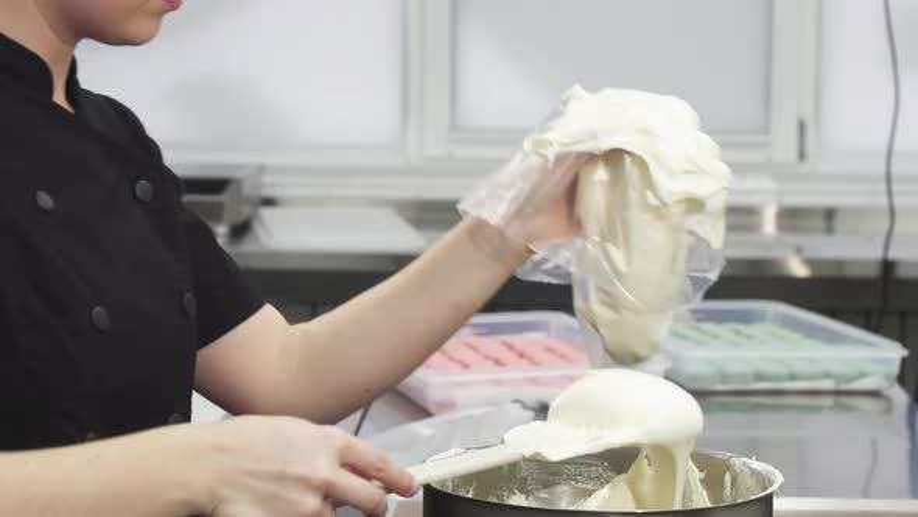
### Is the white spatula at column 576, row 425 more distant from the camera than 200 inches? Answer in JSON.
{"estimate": false}

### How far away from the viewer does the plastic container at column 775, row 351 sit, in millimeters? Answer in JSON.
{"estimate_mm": 2756}

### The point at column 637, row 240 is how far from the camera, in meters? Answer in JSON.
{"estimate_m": 1.977}

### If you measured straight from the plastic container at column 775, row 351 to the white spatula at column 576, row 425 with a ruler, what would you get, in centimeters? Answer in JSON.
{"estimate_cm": 96.4}

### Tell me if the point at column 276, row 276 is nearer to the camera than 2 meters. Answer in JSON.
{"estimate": false}

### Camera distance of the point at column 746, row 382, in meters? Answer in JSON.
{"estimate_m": 2.735}

